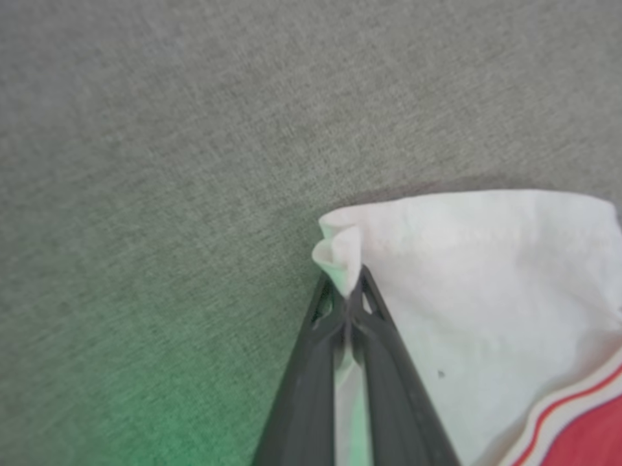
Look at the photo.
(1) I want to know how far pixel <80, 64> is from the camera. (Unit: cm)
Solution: 10.0cm
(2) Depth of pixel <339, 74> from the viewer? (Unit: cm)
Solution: 11.6cm
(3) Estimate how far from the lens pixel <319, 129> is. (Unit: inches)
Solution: 4.5in
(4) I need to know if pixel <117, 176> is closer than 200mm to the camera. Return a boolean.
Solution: true
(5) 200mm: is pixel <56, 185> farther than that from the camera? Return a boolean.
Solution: false
